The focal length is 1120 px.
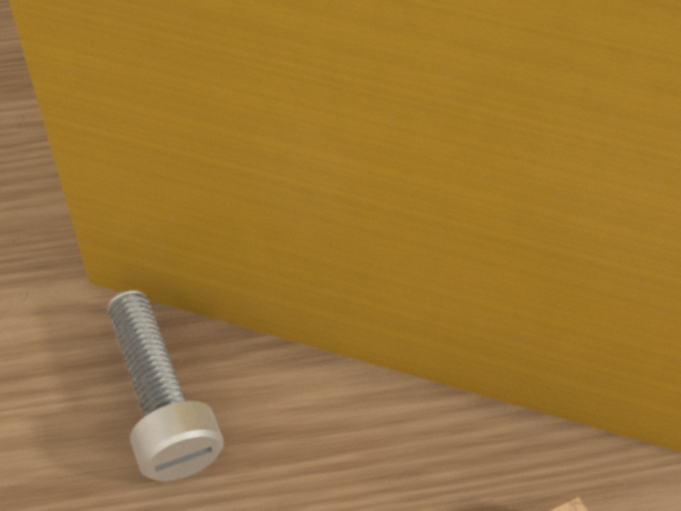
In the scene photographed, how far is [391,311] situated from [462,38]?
13.3cm

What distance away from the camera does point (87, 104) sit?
362 millimetres

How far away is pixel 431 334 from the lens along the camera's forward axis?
0.401 m

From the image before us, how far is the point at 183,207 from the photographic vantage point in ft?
1.276

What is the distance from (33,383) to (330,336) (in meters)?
0.114

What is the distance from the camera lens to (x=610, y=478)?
403mm

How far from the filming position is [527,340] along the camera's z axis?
38.5 cm

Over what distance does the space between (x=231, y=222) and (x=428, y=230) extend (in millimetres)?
72

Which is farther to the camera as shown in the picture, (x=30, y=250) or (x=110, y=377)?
(x=30, y=250)

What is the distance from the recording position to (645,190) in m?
0.312

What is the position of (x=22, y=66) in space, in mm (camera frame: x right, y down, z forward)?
(-149, -89, 525)

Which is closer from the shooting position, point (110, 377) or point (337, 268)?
point (337, 268)

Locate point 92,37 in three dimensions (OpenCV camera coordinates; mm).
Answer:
(-74, -65, 335)

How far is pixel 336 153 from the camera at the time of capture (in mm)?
341

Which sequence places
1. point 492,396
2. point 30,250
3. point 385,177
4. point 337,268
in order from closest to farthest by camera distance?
point 385,177 → point 337,268 → point 492,396 → point 30,250

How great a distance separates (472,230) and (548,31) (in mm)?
85

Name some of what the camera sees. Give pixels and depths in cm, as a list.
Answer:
- bolt [168, 420]: 38.0 cm

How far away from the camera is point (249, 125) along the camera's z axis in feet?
1.128
